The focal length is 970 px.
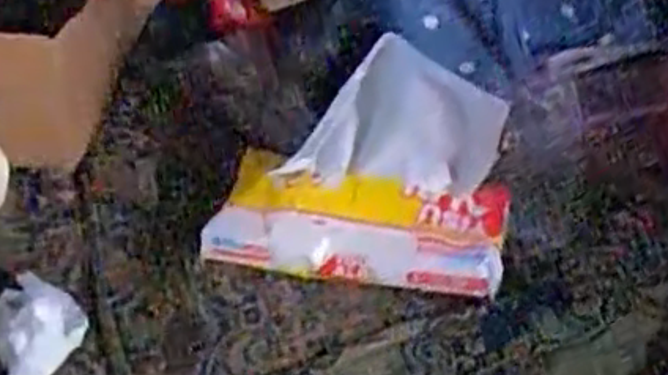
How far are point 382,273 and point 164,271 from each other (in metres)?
0.130

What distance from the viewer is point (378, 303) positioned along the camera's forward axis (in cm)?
56.9

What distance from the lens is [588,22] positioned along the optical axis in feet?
2.337

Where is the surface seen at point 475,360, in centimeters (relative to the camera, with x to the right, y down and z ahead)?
(8.3, 10.1, 56.5)

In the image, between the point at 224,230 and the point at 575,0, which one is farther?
the point at 575,0

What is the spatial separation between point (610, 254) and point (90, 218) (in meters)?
0.330

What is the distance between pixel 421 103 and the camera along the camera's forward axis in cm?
58.2

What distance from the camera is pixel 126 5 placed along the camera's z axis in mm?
667

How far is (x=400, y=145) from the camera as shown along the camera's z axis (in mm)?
600

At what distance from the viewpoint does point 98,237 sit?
0.611m

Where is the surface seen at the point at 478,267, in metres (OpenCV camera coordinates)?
(0.085, 0.047, 0.569)

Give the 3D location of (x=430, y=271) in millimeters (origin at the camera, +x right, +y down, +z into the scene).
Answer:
(57, 50, 568)

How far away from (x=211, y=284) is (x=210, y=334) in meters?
0.035

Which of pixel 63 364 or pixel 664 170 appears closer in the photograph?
pixel 63 364

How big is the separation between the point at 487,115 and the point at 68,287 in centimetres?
26.9

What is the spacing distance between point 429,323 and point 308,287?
0.074 metres

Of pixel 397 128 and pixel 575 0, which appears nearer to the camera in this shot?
pixel 397 128

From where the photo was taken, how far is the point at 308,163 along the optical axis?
1.903 ft

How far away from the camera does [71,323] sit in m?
0.538

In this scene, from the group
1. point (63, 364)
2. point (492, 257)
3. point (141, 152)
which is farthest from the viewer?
point (141, 152)

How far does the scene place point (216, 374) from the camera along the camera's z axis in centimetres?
54.1

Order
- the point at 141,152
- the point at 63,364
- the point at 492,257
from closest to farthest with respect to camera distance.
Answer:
the point at 63,364 < the point at 492,257 < the point at 141,152

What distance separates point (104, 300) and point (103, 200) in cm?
9.6
